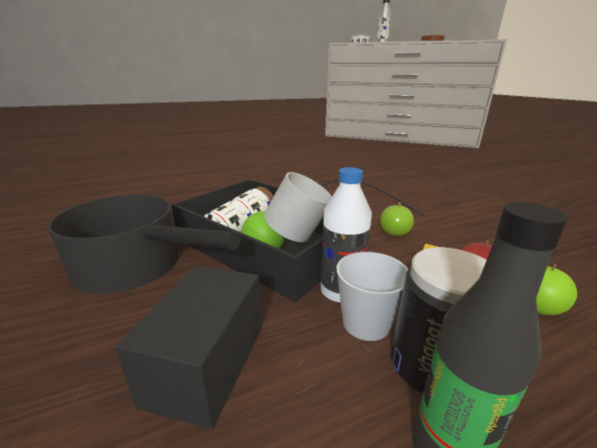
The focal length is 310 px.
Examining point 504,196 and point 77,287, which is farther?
point 504,196

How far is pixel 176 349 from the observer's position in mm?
271

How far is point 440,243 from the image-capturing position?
2.010 feet

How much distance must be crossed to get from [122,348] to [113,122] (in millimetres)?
2091

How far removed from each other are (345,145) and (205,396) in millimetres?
1272

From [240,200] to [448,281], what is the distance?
41.3 cm

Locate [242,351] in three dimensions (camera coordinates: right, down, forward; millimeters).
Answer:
(-62, 141, 347)

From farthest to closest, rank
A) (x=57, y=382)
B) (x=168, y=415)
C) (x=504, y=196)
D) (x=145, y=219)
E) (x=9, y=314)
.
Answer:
1. (x=504, y=196)
2. (x=145, y=219)
3. (x=9, y=314)
4. (x=57, y=382)
5. (x=168, y=415)

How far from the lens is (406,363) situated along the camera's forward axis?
1.063 ft

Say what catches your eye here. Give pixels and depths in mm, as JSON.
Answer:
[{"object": "mug", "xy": [297, 207], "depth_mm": 475}, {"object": "bottle", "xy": [490, 339], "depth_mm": 194}, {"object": "pot", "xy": [128, 250], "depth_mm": 454}, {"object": "box", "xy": [193, 345], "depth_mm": 274}]

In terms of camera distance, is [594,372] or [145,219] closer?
[594,372]

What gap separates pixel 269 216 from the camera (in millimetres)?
504

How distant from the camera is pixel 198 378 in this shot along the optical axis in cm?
26.3

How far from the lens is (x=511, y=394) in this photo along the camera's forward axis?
0.661ft

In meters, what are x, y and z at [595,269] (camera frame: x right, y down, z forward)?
(0.509, 0.077, 0.535)

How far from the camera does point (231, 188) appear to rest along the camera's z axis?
687 mm

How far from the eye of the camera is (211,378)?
0.908ft

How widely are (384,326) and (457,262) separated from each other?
12.5 centimetres
